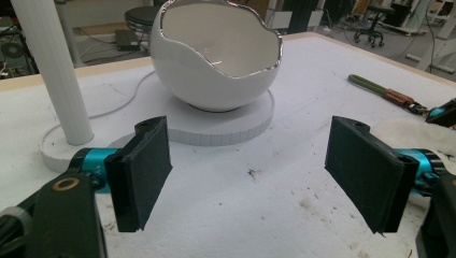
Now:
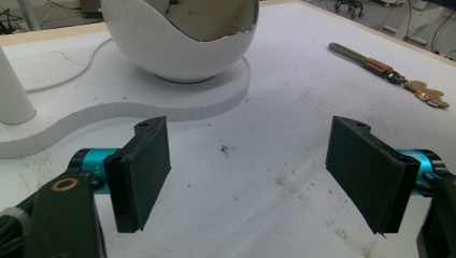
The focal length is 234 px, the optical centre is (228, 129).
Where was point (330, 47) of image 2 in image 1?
[350, 79]
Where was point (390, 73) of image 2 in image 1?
[411, 104]
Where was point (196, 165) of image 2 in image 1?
[226, 185]
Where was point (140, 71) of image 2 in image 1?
[177, 101]
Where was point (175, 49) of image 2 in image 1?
[211, 84]
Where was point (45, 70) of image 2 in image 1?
[99, 100]
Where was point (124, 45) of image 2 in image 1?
[167, 80]
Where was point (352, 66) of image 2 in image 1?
[371, 96]
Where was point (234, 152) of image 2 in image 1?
[261, 175]
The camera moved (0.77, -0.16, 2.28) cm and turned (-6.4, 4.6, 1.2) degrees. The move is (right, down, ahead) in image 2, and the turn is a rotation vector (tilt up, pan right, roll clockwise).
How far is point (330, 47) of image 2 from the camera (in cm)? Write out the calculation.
Match in image 1: (350, 79)
Lens distortion: small
Corrected for the turn = (350, 79) rotated by (6.4, -4.6, -1.2) degrees = (329, 51)
Disparity in y = 51 - 47 = 4 px, too small to triangulate
Depth by eye ~ 38.4 cm
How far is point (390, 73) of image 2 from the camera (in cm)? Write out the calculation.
Match in image 1: (411, 104)
Lens distortion: small
Corrected for the turn = (411, 104) rotated by (6.4, -4.6, -1.2) degrees = (385, 76)
Disparity in x = 385 - 390 = -5 px, too small to triangulate
Depth by eye ~ 33.5 cm
